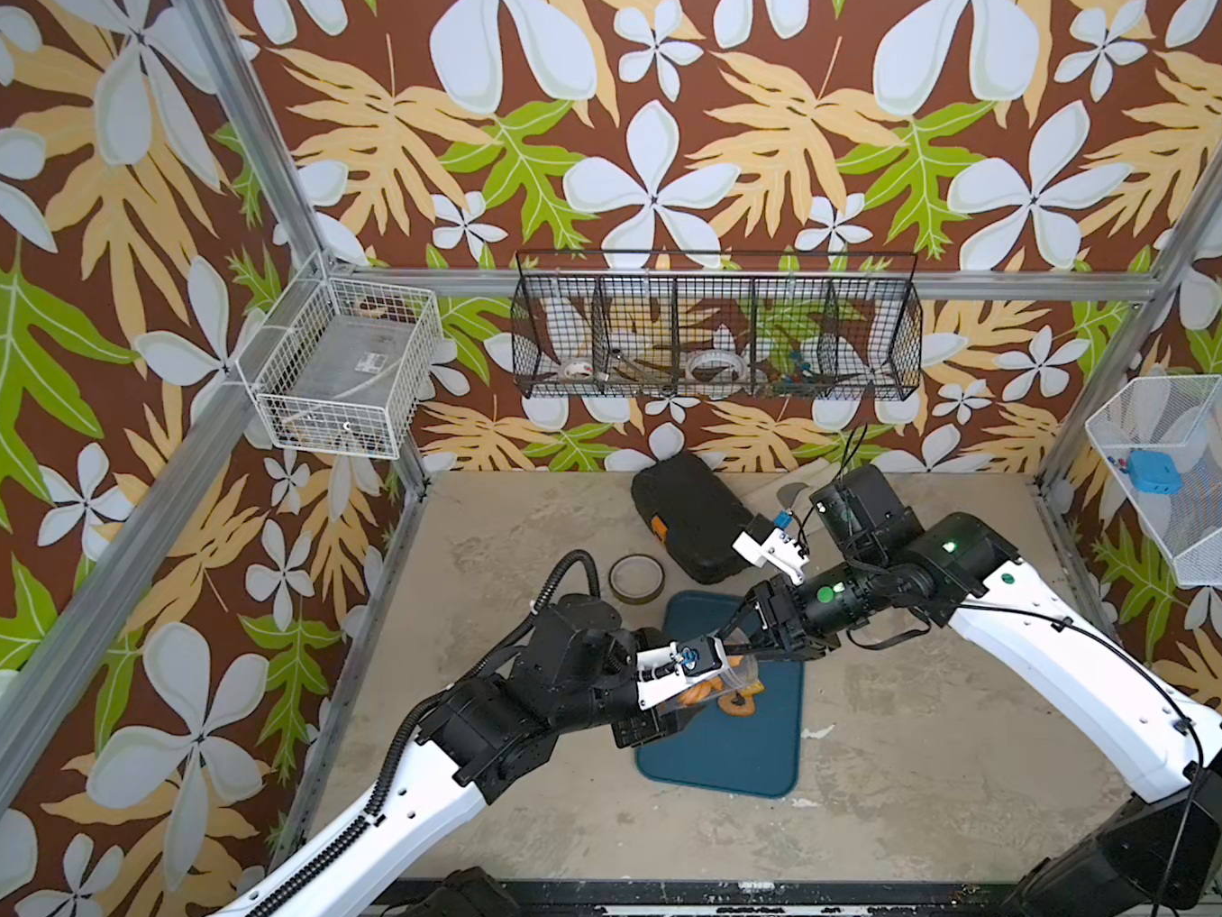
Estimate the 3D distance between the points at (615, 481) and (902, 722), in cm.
65.5
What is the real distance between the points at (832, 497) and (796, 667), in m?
0.45
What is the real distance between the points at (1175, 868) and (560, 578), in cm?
48.2
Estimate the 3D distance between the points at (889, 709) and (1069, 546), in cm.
52.7
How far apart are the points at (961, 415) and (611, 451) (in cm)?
63.4
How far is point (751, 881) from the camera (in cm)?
82.3
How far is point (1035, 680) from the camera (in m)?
0.49
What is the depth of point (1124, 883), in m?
0.49
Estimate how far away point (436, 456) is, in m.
1.23
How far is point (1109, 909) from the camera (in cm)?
55.4
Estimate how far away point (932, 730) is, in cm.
93.8
